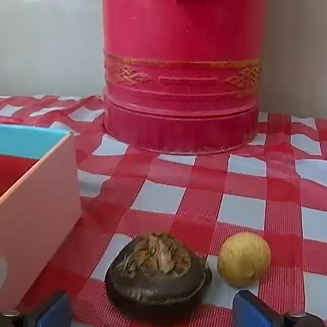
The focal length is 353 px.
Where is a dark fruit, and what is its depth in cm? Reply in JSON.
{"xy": [159, 277], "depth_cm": 14.7}
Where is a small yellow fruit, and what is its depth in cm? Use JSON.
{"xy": [245, 256], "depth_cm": 16.2}
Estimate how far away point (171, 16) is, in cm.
22.6
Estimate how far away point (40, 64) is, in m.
0.440
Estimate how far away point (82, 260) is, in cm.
18.9
